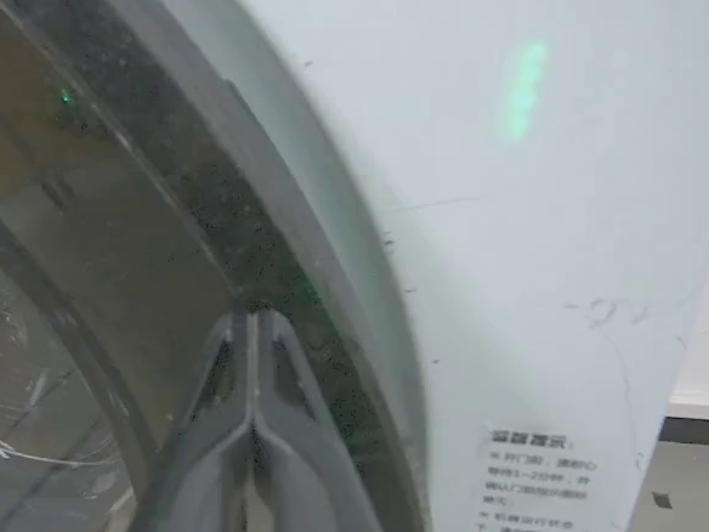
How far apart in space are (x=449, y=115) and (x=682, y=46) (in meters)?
0.04

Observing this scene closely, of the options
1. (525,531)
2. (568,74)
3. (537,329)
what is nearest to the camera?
(568,74)

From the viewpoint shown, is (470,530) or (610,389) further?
(470,530)

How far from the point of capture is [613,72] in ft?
0.44

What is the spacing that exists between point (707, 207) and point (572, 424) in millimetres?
67

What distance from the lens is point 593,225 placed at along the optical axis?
0.15 meters

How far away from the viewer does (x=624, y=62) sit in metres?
0.13

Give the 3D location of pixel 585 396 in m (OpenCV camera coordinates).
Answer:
(0.061, 0.036, 0.173)

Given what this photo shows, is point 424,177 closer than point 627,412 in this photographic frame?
Yes

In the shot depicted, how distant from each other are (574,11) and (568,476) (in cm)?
12.8

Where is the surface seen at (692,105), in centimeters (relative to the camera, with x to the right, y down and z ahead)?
(6.8, -3.3, 13.6)

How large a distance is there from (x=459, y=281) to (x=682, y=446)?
0.82 m

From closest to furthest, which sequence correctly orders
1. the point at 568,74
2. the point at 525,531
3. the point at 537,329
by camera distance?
the point at 568,74 < the point at 537,329 < the point at 525,531

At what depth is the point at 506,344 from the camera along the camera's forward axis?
0.547ft

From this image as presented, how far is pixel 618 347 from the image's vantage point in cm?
16.5

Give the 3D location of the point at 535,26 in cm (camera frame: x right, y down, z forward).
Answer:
(3.6, -4.8, 13.1)

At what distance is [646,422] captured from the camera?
17.4cm

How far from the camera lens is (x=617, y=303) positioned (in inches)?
6.25

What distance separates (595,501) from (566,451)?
0.073ft

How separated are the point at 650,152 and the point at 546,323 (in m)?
0.05

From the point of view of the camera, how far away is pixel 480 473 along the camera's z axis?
0.619ft

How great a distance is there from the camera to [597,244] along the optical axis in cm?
15.2
